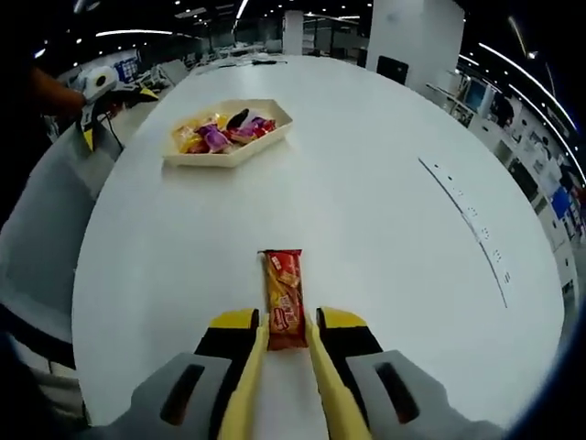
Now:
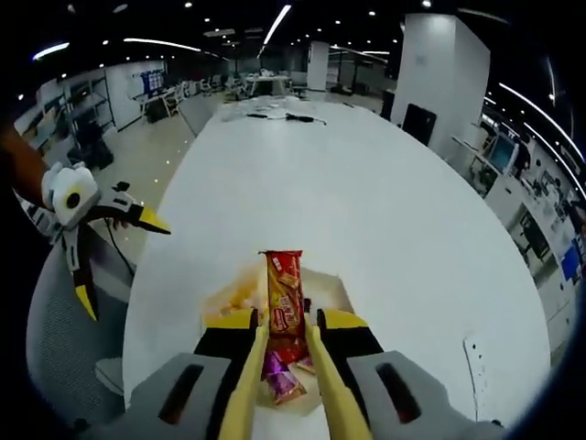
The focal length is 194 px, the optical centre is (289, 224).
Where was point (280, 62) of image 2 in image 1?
[254, 34]
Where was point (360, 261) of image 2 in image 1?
[297, 106]
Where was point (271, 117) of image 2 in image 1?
[240, 65]
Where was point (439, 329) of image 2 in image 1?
[384, 142]
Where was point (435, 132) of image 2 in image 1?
[408, 80]
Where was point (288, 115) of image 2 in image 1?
[255, 61]
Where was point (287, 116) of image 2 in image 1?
[254, 62]
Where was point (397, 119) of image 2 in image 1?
[372, 69]
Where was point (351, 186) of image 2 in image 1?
[298, 83]
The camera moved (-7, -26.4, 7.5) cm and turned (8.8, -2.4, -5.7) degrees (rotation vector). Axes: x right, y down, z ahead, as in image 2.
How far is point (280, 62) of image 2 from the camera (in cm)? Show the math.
In image 1: (254, 34)
Lens distortion: too large to triangulate
Estimated depth ≈ 429.5 cm
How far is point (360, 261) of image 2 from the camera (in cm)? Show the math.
In image 1: (297, 106)
Lens distortion: too large to triangulate
Estimated depth ≈ 32.7 cm
